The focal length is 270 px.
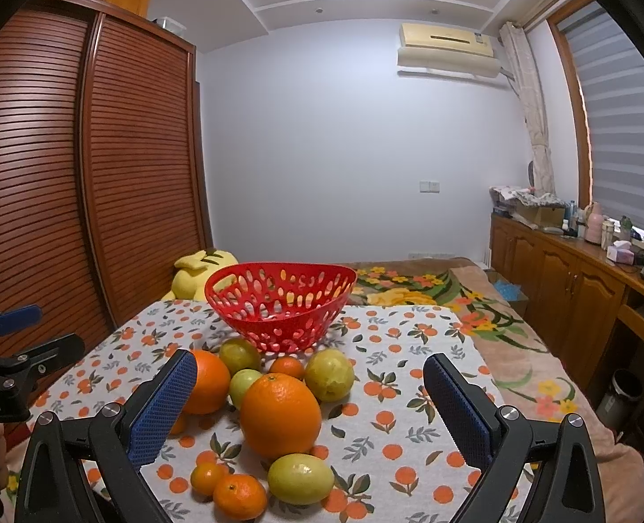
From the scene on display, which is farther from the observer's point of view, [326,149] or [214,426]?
[326,149]

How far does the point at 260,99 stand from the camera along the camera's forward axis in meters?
2.042

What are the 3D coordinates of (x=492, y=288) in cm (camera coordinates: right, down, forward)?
(87.6, 12.9, 120.4)

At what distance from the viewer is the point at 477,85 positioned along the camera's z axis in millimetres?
1737

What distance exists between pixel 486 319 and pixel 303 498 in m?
1.031

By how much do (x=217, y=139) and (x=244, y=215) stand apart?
2.530 ft

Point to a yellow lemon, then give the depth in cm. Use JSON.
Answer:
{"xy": [300, 479], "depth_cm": 16.3}

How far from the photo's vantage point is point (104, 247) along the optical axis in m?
0.746

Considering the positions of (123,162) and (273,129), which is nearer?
(123,162)

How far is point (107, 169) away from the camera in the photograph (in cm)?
73.1

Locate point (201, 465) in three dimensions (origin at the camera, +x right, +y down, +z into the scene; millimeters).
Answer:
(-111, 190, 184)

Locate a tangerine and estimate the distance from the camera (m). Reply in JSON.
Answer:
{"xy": [240, 496], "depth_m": 0.151}

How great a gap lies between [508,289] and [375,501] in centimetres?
191.5

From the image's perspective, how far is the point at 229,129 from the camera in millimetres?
2155

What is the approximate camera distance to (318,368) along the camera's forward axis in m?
0.294

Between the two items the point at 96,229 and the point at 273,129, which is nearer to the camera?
the point at 96,229

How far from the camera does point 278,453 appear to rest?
0.648 feet

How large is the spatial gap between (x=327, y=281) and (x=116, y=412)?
0.465m

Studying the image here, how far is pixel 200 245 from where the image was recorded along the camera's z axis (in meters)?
1.413
